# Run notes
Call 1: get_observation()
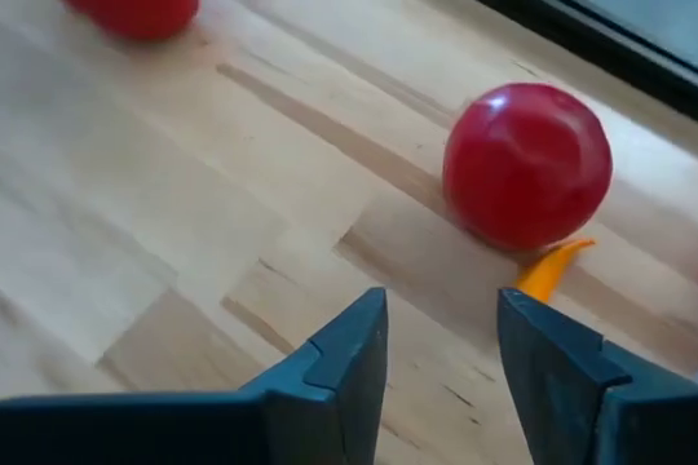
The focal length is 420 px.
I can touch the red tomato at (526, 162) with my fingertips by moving 3.2 cm right, 2.7 cm up and 5.7 cm forward.
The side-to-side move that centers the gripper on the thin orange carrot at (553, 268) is 5.3 cm right.
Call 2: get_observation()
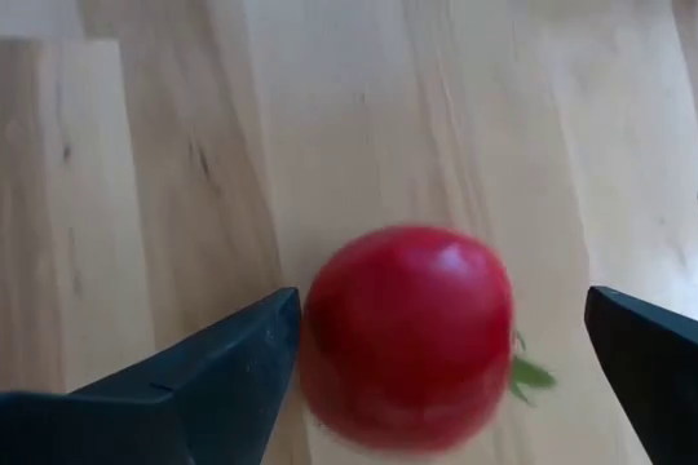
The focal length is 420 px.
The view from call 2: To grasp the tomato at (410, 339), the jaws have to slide left.
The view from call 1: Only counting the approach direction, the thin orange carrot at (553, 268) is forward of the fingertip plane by 7.3 cm.
